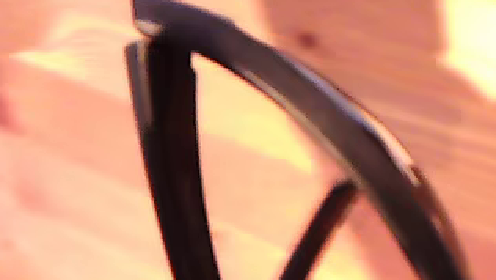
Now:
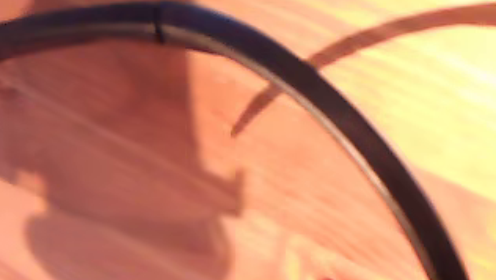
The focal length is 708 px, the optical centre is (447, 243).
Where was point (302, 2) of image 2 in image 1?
[493, 146]
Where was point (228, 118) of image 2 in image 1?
hidden
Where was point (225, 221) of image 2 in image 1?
out of view
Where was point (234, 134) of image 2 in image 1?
hidden
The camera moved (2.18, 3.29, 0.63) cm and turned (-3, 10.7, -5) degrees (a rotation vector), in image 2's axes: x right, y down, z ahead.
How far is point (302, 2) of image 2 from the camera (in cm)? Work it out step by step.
Match in image 1: (493, 146)
Lens distortion: small
Without the rotation = (493, 146) rotated by (3, -10.7, 5) degrees = (370, 106)
Disparity in y = 106 - 2 = 104 px
Pixels from centre = 106 - 243 = -137 px
Depth = (focal length * move down - pixels from centre * move ahead) / disparity = (708 * 3.29 - (-137) * 0.63) / 104 = (2329.32 - (-86.31)) / 104 = 2415.63 / 104 = 23.2 cm
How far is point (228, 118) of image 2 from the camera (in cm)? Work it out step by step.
Match in image 1: hidden, so can't triangulate
Depth by eye ≈ 26.3 cm
